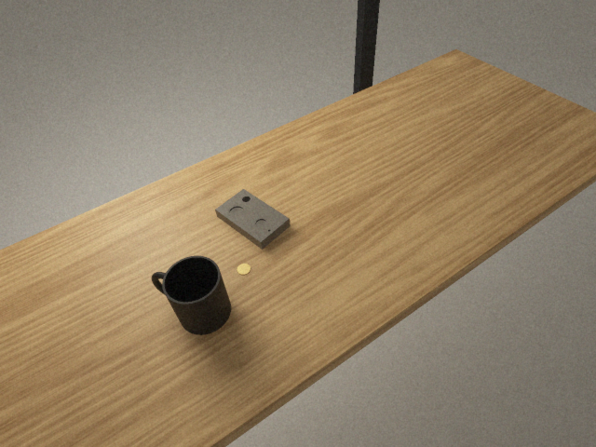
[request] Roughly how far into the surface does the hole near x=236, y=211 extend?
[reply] Around 3 mm
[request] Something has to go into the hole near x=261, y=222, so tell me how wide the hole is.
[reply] Around 19 mm
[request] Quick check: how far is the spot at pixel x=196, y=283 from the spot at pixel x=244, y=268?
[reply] Around 83 mm
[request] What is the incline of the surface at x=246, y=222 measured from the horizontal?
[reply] Around 0 degrees
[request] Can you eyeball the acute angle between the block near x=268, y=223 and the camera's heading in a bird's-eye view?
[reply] Around 44 degrees
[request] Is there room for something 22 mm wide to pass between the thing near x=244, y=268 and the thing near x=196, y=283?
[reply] Yes
